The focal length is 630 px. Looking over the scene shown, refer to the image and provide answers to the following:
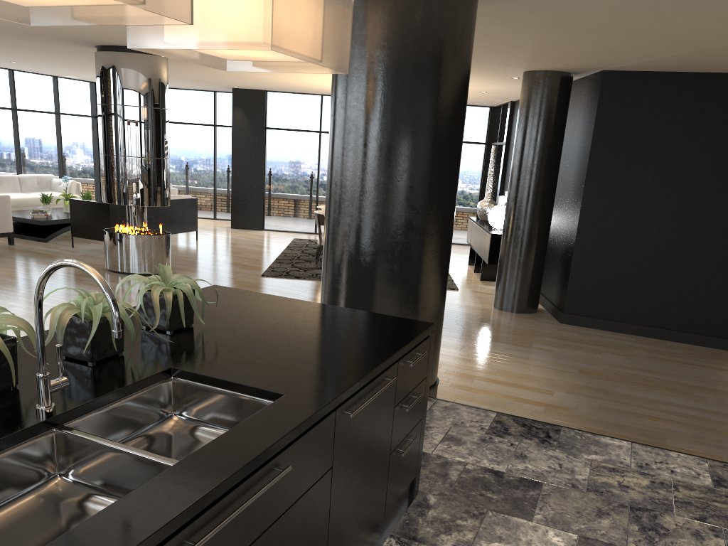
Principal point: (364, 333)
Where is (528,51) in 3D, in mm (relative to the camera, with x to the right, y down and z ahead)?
(1506, -2577, 5744)

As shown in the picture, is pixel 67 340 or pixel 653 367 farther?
pixel 653 367

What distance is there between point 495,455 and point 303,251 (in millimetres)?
7840

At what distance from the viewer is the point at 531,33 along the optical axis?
4.93 meters

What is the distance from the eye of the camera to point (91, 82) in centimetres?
1336

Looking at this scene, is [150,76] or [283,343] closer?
[283,343]

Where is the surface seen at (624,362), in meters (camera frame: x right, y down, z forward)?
(2.49, 0.28, 6.00)

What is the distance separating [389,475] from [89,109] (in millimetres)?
13568

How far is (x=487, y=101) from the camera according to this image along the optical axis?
36.7 feet

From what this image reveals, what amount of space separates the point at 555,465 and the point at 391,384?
4.91 feet

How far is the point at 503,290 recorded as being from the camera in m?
7.62

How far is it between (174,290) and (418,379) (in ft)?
3.46

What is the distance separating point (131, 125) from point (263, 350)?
6425mm

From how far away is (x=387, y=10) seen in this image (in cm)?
349

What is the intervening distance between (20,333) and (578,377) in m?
4.93

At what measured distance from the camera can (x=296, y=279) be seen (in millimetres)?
8584

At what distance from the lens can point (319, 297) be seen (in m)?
7.68

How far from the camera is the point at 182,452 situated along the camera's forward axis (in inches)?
73.8

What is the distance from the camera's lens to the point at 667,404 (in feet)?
16.4

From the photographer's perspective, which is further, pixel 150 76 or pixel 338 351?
pixel 150 76

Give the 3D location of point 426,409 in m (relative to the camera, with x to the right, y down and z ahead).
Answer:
(0.28, 0.35, 2.87)

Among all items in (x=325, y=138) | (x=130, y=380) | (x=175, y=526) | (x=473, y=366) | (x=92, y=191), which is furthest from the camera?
(x=92, y=191)

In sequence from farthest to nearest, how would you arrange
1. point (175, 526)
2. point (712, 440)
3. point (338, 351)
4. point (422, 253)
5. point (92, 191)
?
point (92, 191)
point (712, 440)
point (422, 253)
point (338, 351)
point (175, 526)
